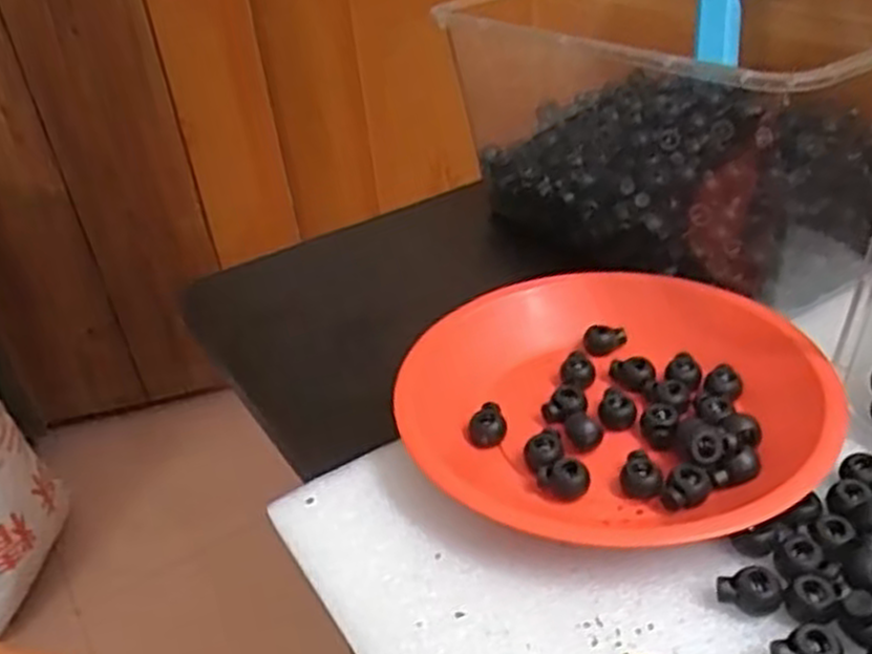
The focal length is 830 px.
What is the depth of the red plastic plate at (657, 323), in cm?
40.2
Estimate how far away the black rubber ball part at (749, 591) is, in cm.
30.6
